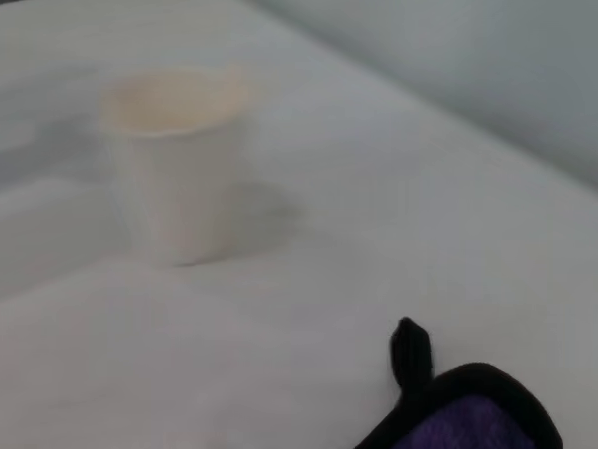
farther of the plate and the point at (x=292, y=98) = not found
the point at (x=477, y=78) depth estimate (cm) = 43.9
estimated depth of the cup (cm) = 25.5
